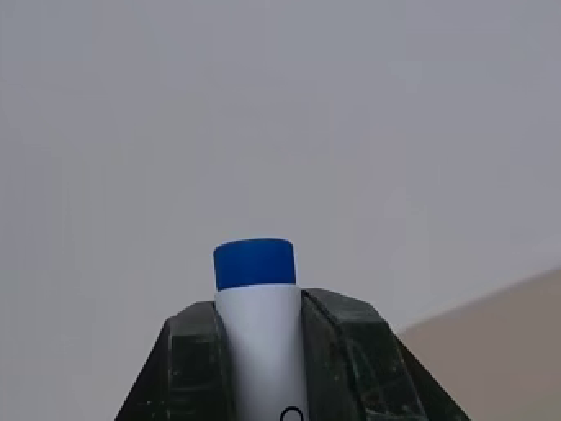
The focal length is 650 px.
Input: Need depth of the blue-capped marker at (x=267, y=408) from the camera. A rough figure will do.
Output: Approximately 9 cm.
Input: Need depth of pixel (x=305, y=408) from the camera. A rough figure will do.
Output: Approximately 9 cm.
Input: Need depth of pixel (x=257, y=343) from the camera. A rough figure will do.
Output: Approximately 9 cm.
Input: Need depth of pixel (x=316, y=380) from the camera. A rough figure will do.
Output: Approximately 8 cm.
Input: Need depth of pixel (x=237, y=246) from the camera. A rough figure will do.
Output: Approximately 10 cm.
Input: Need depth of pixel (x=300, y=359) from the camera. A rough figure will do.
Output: Approximately 9 cm.
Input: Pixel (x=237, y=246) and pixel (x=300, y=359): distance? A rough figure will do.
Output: Approximately 2 cm.
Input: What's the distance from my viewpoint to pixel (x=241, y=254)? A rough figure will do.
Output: The camera is 9 cm from pixel (x=241, y=254).
